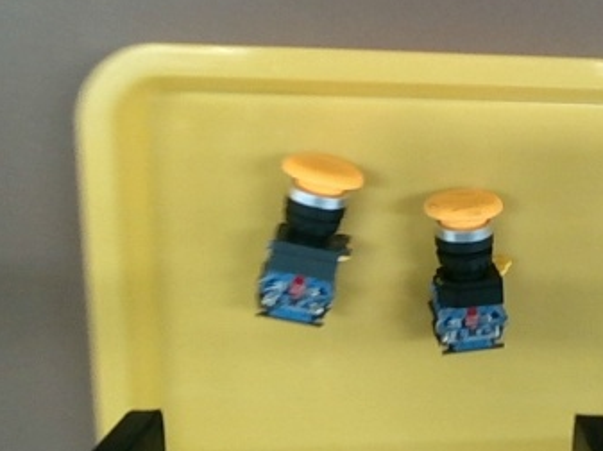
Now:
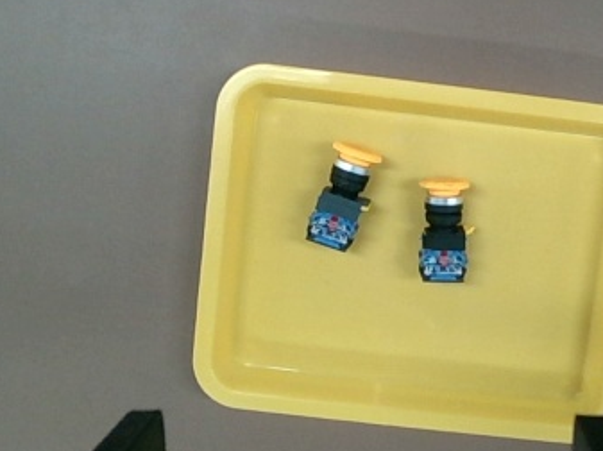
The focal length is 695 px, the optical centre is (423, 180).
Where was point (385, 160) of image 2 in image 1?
[366, 176]
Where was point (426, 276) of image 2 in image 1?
[448, 345]
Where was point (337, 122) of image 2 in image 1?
[283, 122]
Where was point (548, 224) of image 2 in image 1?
out of view
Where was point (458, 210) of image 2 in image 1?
[488, 245]
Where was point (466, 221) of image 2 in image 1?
[498, 254]
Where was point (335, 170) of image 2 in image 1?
[291, 205]
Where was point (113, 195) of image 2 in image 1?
out of view
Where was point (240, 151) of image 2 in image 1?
[132, 185]
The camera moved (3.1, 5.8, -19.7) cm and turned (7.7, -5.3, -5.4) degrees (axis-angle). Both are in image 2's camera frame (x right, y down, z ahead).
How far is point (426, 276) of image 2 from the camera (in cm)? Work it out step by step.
Match in image 1: (448, 345)
Lens distortion: small
Without the rotation = (448, 345) rotated by (-7.7, 5.3, 5.4) degrees = (494, 454)
Shift in y = 454 − 276 = 178 px
Pixels from centre = 454 − 180 = 274 px
Depth = (focal length × move down − pixels from centre × move ahead) ÷ shift = (695 × 5.8 − 274 × (-19.7)) ÷ 178 = (4031 − (-5397.8)) ÷ 178 = 9428.8 ÷ 178 = 53.0 cm
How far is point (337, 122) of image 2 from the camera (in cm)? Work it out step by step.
Match in image 1: (283, 122)
Lens distortion: small
Without the rotation = (283, 122) rotated by (-7.7, 5.3, 5.4) degrees = (351, 206)
Shift in y = 206 − 122 = 84 px
Pixels from centre = 206 − 180 = 26 px
Depth = (focal length × move down − pixels from centre × move ahead) ÷ shift = (695 × 5.8 − 26 × (-19.7)) ÷ 84 = (4031 − (-512.2)) ÷ 84 = 4543.2 ÷ 84 = 54.1 cm
